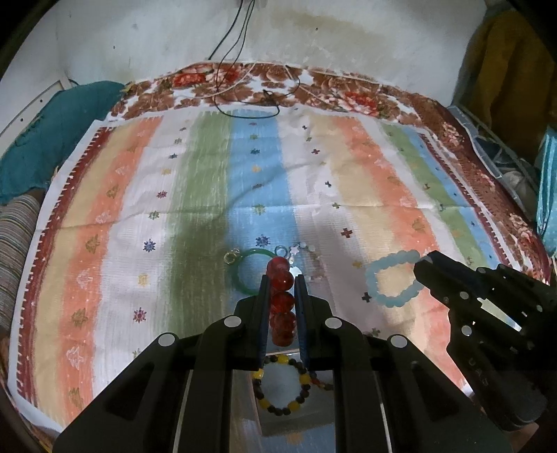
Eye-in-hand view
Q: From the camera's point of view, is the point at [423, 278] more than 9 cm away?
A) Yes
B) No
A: A) Yes
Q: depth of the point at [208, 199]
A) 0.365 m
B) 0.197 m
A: A) 0.365 m
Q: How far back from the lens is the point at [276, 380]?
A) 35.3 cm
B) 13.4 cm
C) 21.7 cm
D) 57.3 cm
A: C) 21.7 cm
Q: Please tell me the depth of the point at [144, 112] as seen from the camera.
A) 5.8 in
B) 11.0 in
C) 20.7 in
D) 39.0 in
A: C) 20.7 in
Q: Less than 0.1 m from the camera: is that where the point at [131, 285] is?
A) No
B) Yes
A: A) No
